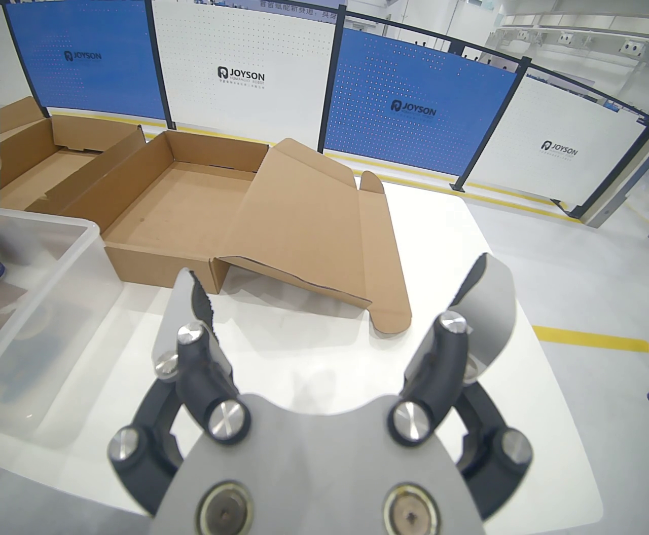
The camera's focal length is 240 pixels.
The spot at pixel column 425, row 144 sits 221 cm from the camera.
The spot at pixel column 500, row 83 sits 181 cm from the camera.
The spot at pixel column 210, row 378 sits 7 cm from the camera.
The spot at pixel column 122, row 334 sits 26 cm from the camera.
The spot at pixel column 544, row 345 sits 121 cm from the camera.
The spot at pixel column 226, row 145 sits 48 cm from the camera.
